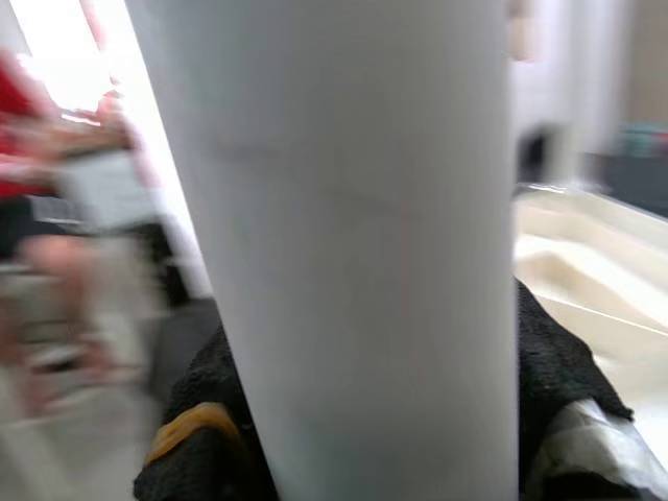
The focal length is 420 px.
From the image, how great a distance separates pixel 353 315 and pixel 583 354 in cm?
3.9

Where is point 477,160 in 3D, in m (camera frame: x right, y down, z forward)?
(0.018, -0.011, 0.051)

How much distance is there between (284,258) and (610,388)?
2.01 inches

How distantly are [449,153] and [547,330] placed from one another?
0.126 feet

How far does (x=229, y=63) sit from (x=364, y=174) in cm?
1.9

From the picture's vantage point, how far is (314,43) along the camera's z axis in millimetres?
43

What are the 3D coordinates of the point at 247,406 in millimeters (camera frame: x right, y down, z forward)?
(-12, 23, 61)

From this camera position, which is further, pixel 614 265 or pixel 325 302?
pixel 614 265

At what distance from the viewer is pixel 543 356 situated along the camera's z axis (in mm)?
64

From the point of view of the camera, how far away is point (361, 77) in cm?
4.5

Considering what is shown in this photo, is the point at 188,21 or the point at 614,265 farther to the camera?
the point at 614,265

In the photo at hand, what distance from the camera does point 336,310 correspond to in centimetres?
5.5

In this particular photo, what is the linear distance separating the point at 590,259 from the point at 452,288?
15.60 inches

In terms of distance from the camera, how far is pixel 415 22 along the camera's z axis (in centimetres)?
4.4

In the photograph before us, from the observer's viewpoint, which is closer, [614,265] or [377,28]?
[377,28]

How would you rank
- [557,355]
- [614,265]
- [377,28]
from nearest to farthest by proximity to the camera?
1. [377,28]
2. [557,355]
3. [614,265]

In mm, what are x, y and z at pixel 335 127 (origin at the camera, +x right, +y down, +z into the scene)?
(1, -13, 46)

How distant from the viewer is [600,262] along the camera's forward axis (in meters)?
0.375

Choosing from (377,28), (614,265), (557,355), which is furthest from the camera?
(614,265)

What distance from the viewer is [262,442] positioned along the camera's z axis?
0.060 m

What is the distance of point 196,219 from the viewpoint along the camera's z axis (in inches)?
2.37

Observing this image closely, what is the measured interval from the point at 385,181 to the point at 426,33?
0.016m

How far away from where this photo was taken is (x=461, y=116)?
4.9 centimetres
